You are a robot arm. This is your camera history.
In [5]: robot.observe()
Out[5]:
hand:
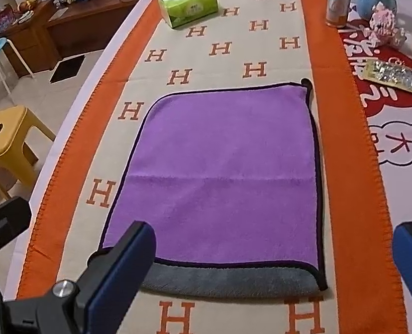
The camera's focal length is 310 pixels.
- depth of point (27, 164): 123 cm
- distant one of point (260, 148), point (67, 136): point (67, 136)
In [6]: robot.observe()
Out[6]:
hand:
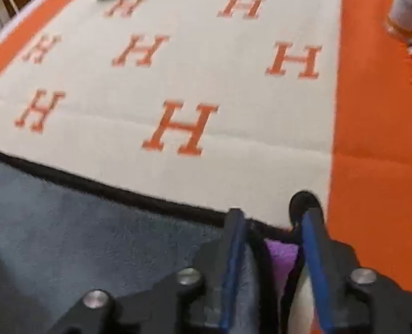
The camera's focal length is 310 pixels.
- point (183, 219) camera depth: 17 cm
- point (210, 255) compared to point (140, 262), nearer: point (210, 255)
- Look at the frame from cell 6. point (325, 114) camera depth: 21 cm
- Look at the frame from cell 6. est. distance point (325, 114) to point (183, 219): 13 cm
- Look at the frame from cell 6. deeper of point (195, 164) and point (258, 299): point (195, 164)
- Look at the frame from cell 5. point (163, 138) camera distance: 50 cm
